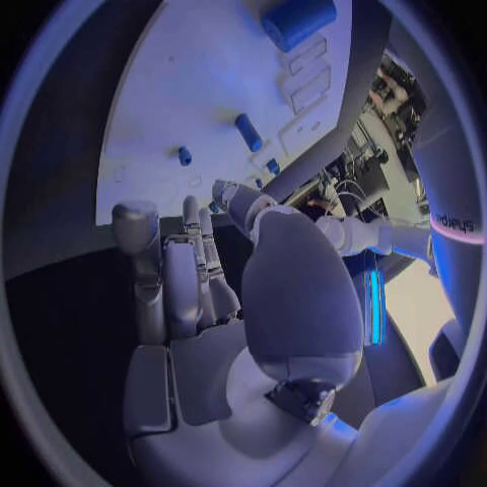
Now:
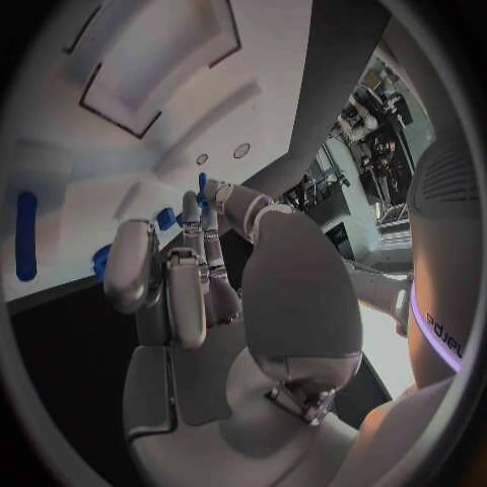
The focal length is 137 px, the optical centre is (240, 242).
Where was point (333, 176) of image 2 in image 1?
[369, 151]
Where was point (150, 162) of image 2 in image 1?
[281, 127]
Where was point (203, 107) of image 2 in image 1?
[307, 105]
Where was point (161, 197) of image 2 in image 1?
[274, 150]
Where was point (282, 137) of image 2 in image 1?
[333, 118]
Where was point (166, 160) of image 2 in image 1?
[286, 128]
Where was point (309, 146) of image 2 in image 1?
[348, 123]
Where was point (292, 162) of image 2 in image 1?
[337, 136]
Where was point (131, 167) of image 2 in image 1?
[274, 127]
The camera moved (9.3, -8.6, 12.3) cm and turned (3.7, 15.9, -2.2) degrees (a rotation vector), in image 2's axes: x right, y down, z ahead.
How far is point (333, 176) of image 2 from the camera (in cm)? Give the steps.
In image 1: (369, 151)
Lens distortion: too large to triangulate
Estimated depth: about 116.7 cm
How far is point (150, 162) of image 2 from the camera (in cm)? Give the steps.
In image 1: (281, 127)
Lens distortion: too large to triangulate
Estimated depth: about 9.4 cm
